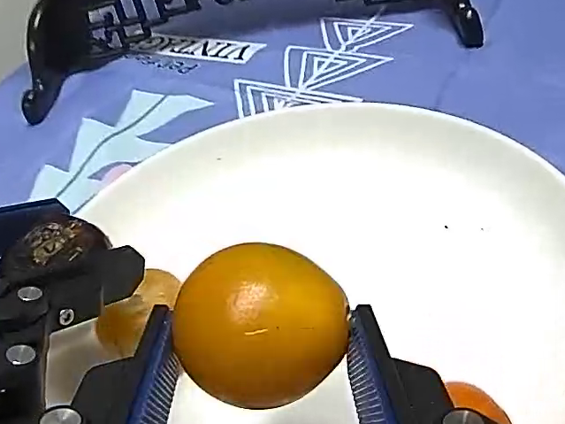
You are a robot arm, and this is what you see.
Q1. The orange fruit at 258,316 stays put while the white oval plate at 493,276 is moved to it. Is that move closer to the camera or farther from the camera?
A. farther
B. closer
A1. B.

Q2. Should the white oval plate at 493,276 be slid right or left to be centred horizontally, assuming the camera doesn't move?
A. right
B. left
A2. B.

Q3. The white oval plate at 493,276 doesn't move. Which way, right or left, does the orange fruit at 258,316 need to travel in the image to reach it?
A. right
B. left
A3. A.

